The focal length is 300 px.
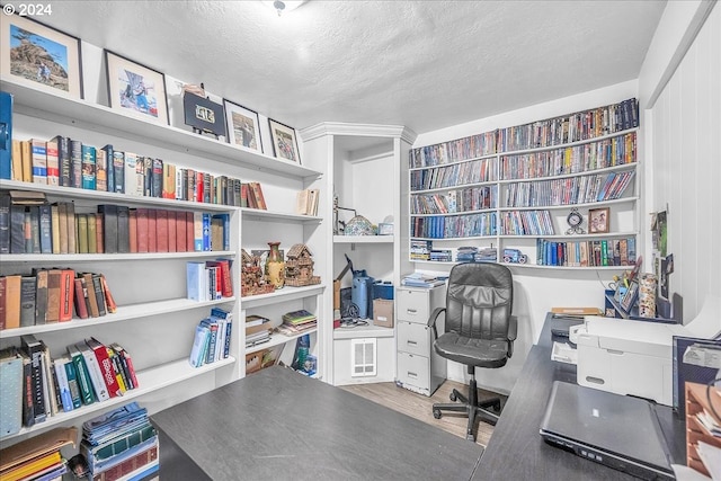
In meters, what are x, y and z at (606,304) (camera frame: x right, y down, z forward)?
(1.79, 0.47, 2.19)

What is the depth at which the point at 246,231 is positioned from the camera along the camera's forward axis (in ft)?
8.61

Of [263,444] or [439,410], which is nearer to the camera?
[263,444]

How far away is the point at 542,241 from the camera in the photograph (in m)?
2.48

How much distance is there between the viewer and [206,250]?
2107mm

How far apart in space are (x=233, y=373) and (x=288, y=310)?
855 millimetres

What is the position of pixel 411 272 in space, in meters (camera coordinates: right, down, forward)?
(0.55, 0.34, 3.22)

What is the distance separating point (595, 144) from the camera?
7.45 ft

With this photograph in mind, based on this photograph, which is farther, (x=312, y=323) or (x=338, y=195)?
(x=338, y=195)

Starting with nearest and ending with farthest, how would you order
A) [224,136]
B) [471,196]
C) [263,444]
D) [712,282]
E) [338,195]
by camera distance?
[263,444], [712,282], [224,136], [471,196], [338,195]

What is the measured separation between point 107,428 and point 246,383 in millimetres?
1080

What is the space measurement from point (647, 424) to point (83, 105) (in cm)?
263

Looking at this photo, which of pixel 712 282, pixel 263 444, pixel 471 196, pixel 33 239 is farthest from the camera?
pixel 471 196

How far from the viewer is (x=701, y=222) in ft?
3.89

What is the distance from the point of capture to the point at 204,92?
213 centimetres

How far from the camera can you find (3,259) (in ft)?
4.27

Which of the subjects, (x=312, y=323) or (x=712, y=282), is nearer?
(x=712, y=282)

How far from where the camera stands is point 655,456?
2.33 feet

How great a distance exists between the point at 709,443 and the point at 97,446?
244cm

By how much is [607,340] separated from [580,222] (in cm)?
165

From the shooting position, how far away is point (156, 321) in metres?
2.06

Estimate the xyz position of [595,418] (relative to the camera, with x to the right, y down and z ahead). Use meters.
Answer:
(0.68, 0.51, 0.87)

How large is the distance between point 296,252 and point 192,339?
1.07 m
